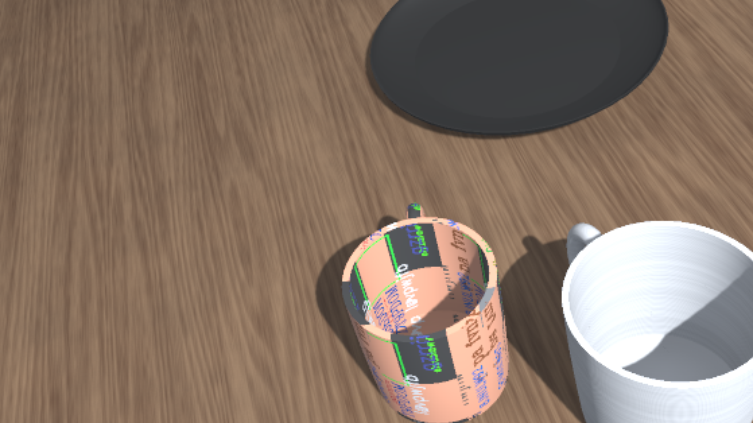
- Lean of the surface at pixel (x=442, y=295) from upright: 2 degrees
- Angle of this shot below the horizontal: 47 degrees
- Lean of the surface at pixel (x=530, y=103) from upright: 90 degrees
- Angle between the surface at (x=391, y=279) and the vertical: 1 degree
